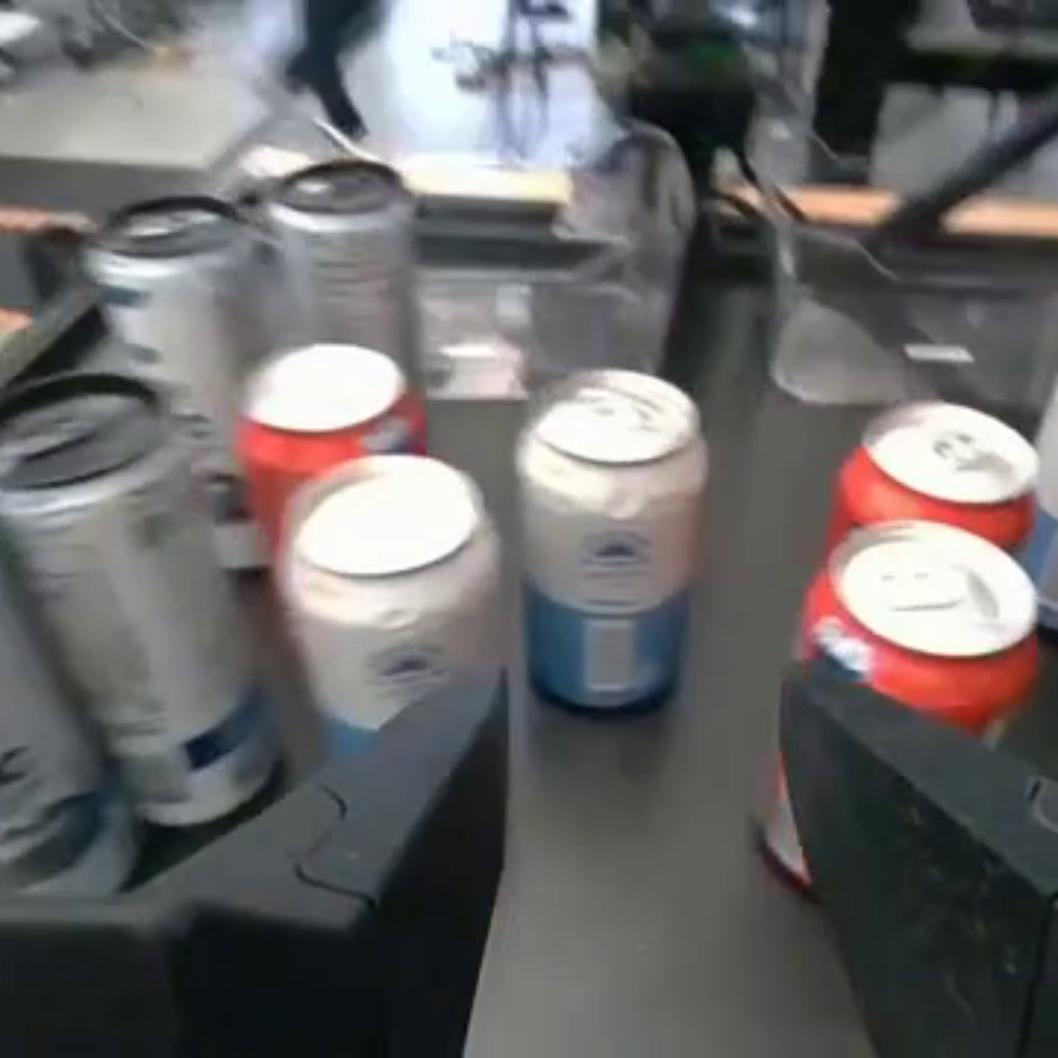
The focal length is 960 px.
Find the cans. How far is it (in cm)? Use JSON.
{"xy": [612, 530], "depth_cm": 31.3}
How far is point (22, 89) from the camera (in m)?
3.50
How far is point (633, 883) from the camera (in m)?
0.32
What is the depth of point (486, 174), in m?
0.78
